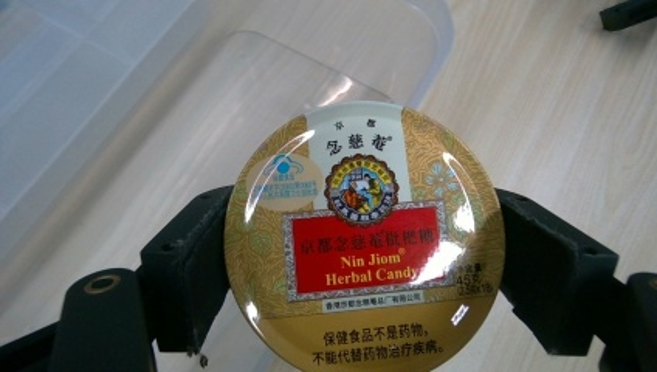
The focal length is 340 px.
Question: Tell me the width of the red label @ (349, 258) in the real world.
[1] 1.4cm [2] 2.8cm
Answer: [1]

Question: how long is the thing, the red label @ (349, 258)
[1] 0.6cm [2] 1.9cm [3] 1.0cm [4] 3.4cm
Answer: [4]

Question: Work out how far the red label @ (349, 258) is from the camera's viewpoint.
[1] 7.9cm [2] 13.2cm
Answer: [1]

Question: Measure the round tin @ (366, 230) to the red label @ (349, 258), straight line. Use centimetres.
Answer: 0.8cm.

